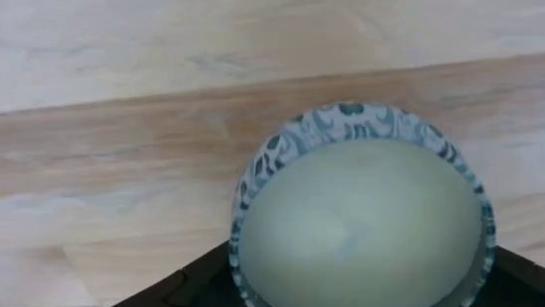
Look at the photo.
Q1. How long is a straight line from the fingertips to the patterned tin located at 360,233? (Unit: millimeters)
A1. 28mm

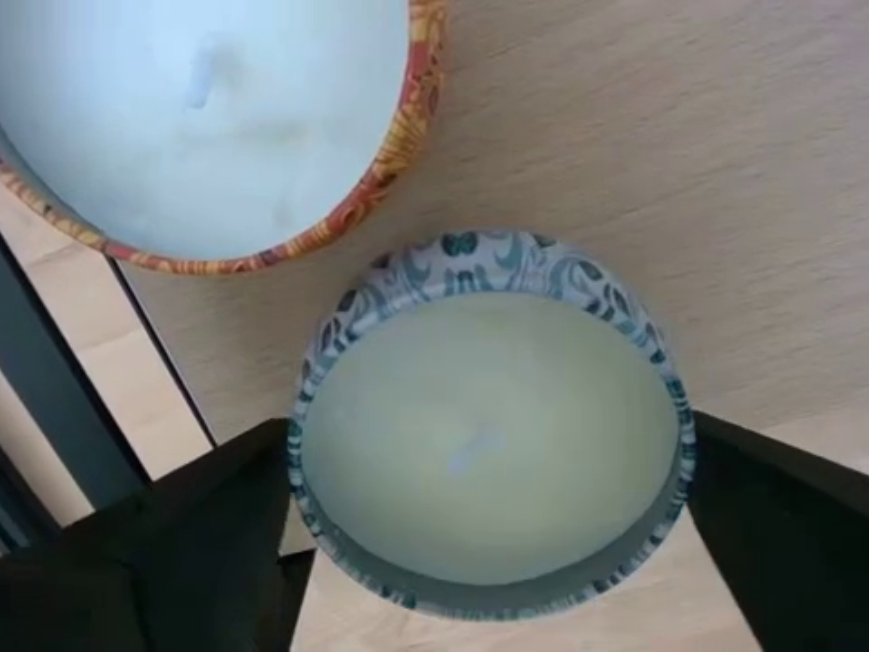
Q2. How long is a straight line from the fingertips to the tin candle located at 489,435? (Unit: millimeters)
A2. 12mm

